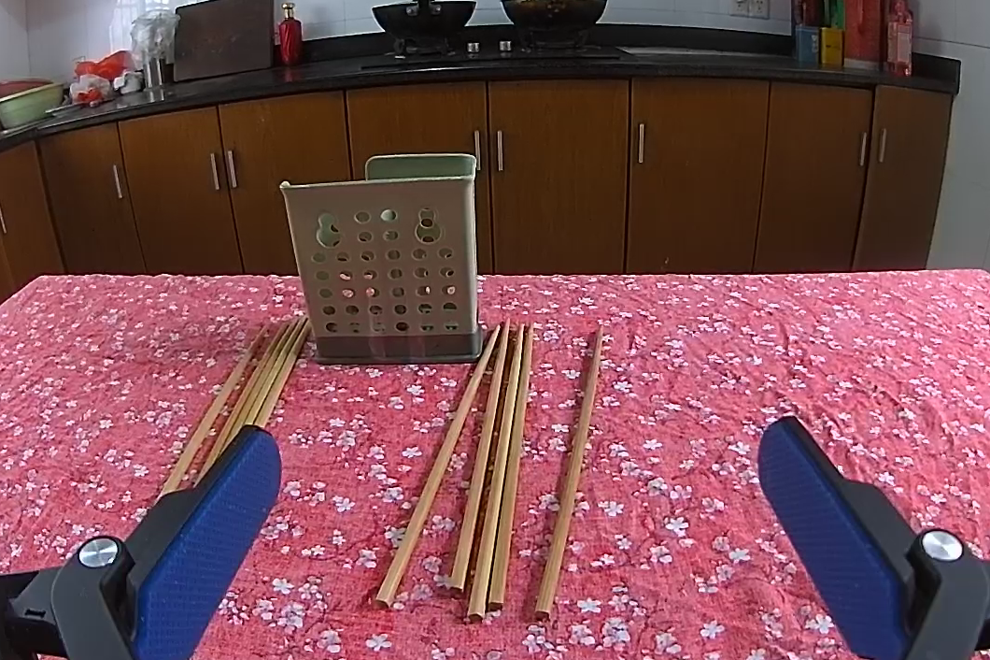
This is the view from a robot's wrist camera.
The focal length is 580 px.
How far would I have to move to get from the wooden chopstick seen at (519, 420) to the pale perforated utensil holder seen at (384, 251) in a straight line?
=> about 5.7in
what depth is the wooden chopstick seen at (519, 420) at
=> about 14.1in
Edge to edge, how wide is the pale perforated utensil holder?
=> about 5.0in
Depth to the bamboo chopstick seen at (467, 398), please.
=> about 14.7in
